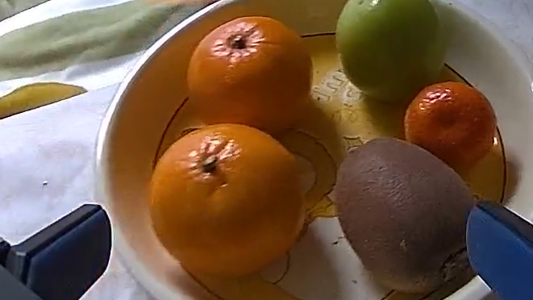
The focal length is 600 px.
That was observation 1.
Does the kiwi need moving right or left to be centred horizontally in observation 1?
left
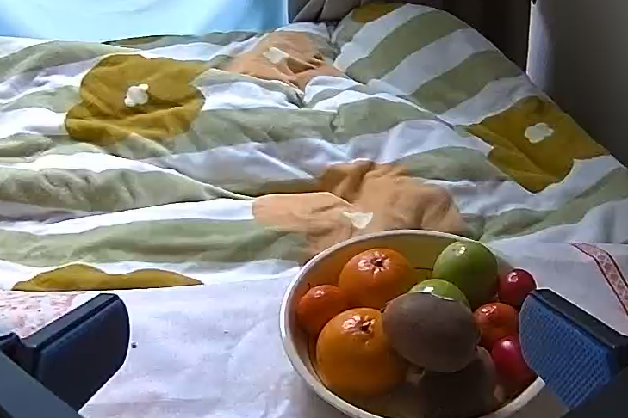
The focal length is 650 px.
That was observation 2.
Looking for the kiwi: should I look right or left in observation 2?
right
